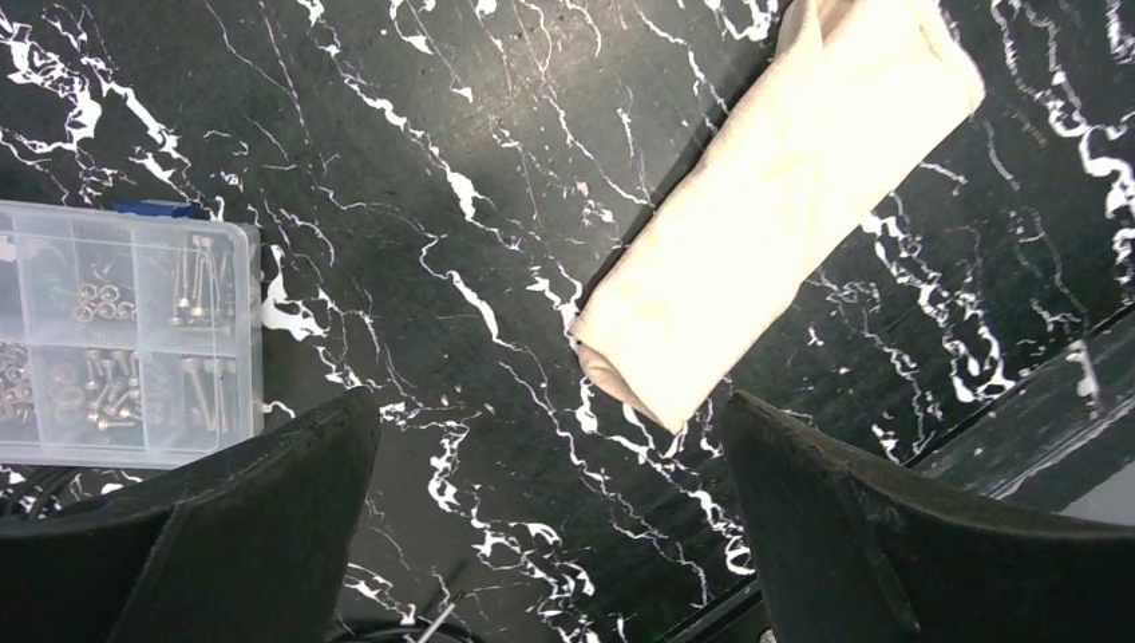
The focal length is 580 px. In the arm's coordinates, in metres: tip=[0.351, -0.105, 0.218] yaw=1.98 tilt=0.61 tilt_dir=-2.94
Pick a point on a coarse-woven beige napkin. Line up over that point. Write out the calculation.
Coarse-woven beige napkin: at (869, 87)
Spot straight below the gripper: (502, 261)
Gap right in the image ≈ 0.197 m
Gap up in the image ≈ 0.097 m
Image right, in the arm's axes = (cos(yaw), sin(yaw)) = (cos(1.98), sin(1.98)) = (-0.398, 0.917)
Image up, in the arm's axes = (-sin(yaw), cos(yaw)) = (-0.917, -0.398)
Move = gap right * image right + gap up * image up = 0.197 * (-0.398, 0.917) + 0.097 * (-0.917, -0.398) = (-0.167, 0.142) m
Target = tip + move = (0.351, -0.105) + (-0.167, 0.142) = (0.184, 0.037) m
Length of the move = sqrt((-0.167)^2 + 0.142^2) = 0.219 m
Already lined up (within 0.02 m)? 0.219 >= 0.02, so no
